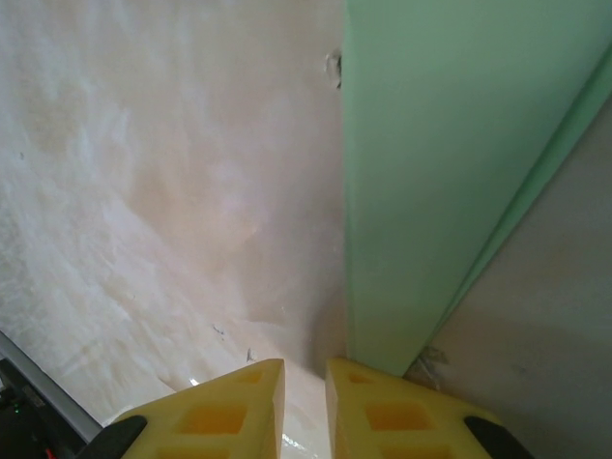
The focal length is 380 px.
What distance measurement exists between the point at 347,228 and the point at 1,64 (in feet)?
0.56

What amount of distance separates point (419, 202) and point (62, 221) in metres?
0.17

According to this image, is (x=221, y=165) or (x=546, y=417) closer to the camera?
(x=546, y=417)

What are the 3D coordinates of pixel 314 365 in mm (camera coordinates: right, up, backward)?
(2, -34, -94)

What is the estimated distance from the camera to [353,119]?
0.07m

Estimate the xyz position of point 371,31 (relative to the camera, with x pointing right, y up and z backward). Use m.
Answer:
(0.011, 0.032, -0.061)

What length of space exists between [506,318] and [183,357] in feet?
0.37

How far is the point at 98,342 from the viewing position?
0.630 ft

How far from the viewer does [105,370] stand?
7.83 inches

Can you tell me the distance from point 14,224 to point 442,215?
0.812 ft

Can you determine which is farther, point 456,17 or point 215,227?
point 215,227

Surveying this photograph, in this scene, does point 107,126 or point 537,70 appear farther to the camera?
point 107,126

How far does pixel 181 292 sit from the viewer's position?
123 mm

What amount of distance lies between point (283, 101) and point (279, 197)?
2.0 cm

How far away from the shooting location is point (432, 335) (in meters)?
0.07

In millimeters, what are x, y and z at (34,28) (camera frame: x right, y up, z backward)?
(-93, 69, -129)

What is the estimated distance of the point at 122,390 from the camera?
0.19m

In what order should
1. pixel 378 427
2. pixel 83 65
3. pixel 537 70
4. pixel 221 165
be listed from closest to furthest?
pixel 537 70 < pixel 378 427 < pixel 221 165 < pixel 83 65

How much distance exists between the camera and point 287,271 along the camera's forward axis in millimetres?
90

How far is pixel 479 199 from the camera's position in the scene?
5.8 cm

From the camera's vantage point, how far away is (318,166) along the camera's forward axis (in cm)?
7.5

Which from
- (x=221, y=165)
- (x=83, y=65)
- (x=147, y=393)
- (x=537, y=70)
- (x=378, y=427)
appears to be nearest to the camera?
(x=537, y=70)

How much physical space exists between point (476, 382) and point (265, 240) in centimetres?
5.3
